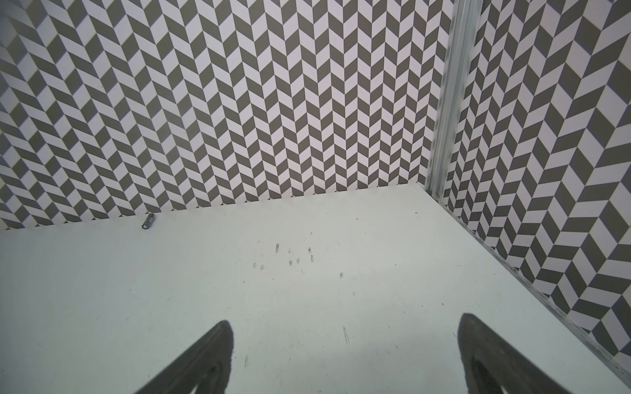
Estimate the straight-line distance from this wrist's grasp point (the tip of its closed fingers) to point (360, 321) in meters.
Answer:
0.153

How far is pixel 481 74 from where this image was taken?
38.4 centimetres

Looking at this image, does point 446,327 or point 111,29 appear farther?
point 111,29

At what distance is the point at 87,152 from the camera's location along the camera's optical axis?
393mm

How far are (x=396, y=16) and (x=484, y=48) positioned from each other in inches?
6.13

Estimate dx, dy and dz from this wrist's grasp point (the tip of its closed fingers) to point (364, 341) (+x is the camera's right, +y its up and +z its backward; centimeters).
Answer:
(2.6, -7.1, -12.0)

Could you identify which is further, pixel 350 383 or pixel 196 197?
pixel 196 197

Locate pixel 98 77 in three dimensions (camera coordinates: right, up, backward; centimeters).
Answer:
(-38.2, 19.5, -35.1)

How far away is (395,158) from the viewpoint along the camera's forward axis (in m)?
0.487

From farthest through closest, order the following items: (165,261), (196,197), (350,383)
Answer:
1. (196,197)
2. (165,261)
3. (350,383)

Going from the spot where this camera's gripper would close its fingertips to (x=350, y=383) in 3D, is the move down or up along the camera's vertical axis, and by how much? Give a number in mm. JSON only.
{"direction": "down", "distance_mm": 89}

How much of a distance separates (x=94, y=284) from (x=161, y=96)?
0.287 meters

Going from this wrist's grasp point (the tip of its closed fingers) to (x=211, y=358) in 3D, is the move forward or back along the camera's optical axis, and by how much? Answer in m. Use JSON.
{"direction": "back", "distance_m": 0.017}

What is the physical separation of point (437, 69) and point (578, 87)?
8.84 inches

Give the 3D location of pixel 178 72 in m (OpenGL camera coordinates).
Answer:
(-0.264, 0.212, -0.362)

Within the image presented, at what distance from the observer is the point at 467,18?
1.225 feet

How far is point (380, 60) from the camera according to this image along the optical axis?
15.67 inches

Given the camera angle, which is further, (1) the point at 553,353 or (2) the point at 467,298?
(2) the point at 467,298

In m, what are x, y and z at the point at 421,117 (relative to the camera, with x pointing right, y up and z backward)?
(0.172, 0.178, -0.457)

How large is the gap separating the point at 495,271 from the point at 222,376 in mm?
315

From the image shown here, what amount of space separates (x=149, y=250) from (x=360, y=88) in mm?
445

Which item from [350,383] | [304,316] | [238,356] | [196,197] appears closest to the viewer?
[350,383]

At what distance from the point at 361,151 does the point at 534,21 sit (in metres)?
0.298

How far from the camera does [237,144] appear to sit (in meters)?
0.426

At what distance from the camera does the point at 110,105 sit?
369 mm

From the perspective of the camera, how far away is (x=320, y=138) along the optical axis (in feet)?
1.456

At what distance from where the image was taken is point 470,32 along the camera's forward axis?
1.244ft
